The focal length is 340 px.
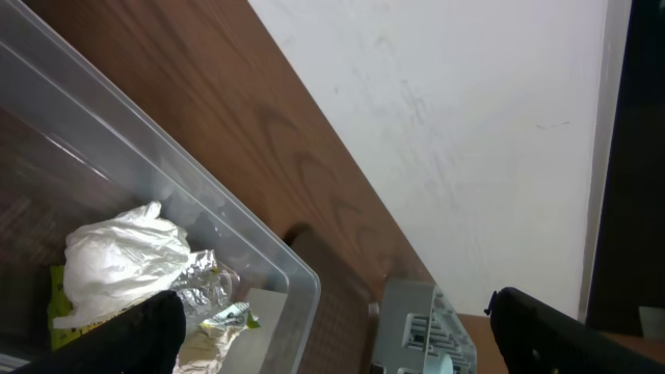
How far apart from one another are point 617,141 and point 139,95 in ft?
1.96

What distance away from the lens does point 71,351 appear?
6.2 cm

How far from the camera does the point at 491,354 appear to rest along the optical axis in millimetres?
1086

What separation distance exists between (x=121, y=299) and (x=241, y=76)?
0.26 meters

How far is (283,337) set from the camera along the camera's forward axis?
1.010ft

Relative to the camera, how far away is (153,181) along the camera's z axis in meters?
0.24

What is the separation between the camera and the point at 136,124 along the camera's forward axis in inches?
7.64

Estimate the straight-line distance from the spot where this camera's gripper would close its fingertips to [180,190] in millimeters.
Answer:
189

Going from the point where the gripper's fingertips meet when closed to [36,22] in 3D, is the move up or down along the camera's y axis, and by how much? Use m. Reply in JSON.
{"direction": "up", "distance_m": 0.110}

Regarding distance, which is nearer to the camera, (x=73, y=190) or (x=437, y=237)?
(x=73, y=190)

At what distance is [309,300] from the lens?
318mm

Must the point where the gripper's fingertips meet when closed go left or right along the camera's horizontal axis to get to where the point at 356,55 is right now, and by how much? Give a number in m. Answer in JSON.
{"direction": "right", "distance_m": 0.029}

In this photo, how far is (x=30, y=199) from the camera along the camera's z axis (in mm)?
218

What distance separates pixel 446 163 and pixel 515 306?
0.50 meters

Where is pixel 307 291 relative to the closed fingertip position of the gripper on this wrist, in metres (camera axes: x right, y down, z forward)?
(-0.026, 0.065, 0.227)

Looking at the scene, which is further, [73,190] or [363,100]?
[363,100]

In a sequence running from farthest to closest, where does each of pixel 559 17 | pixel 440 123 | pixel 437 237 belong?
pixel 437 237, pixel 440 123, pixel 559 17

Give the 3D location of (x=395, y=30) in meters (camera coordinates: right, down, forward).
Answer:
(0.070, -0.182, 0.390)

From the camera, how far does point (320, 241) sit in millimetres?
491

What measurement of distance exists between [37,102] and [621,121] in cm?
61.3

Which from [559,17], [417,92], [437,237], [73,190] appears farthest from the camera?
[437,237]

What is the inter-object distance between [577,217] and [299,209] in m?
0.49

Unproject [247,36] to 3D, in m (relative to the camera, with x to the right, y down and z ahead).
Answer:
(-0.104, -0.180, 0.401)

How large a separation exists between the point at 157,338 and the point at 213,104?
0.31 m

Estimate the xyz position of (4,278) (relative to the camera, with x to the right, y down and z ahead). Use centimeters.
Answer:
(-20.4, 5.6, 20.7)

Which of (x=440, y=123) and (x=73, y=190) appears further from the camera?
(x=440, y=123)

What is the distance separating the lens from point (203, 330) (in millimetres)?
276
